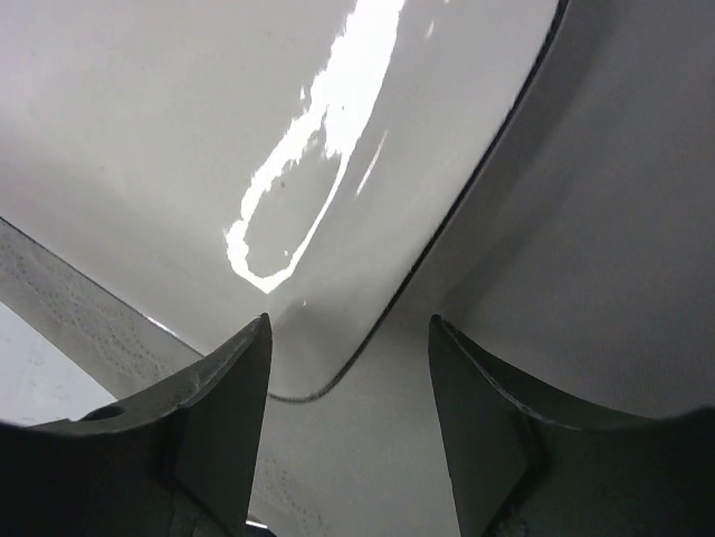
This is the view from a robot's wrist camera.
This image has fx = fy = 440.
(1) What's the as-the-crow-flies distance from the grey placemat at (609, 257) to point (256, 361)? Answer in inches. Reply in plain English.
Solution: The distance of the grey placemat at (609, 257) from point (256, 361) is about 4.2 inches.
